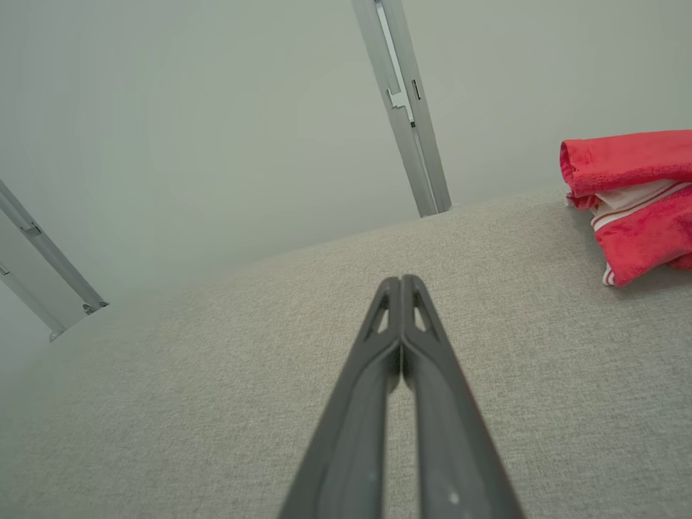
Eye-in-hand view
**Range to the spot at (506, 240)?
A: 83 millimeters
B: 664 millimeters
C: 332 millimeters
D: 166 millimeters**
C

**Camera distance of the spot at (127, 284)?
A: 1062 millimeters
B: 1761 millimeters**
A

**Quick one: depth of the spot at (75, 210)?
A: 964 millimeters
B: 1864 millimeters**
A

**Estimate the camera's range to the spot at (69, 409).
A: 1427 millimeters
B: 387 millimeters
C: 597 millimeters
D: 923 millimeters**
B

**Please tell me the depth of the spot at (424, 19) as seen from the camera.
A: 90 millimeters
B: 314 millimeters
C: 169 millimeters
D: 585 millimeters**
D

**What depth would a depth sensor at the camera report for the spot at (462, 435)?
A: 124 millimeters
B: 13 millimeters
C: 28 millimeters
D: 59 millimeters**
D

